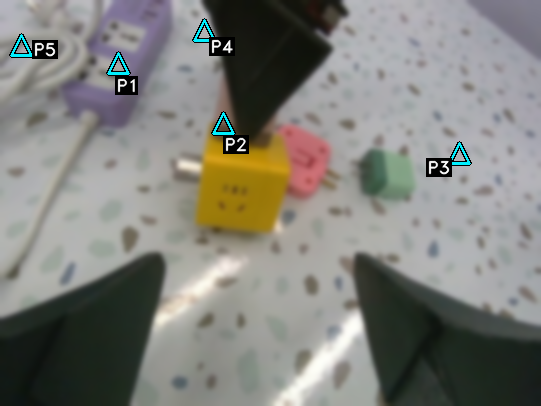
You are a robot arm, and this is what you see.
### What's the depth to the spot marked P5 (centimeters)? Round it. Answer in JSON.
{"answer_cm": 26}

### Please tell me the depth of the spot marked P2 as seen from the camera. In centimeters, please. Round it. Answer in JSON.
{"answer_cm": 22}

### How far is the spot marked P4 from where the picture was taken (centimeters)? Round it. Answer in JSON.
{"answer_cm": 37}

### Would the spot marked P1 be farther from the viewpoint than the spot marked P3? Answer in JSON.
{"answer": false}

